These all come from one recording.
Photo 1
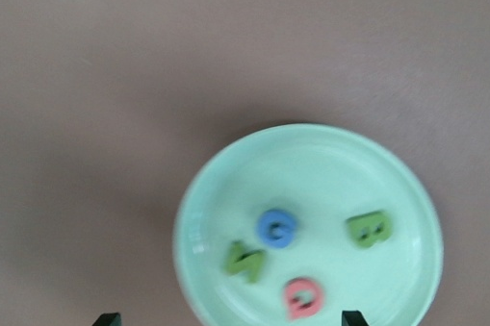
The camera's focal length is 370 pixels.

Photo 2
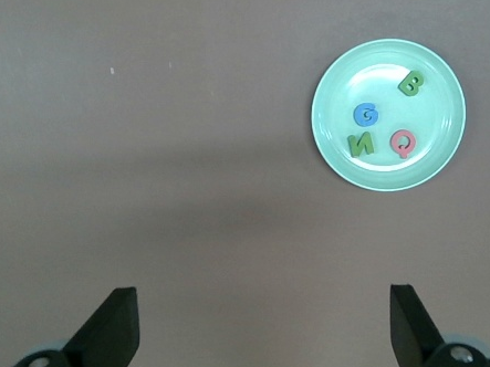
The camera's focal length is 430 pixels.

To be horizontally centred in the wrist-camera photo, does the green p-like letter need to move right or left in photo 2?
Left.
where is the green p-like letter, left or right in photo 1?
Right.
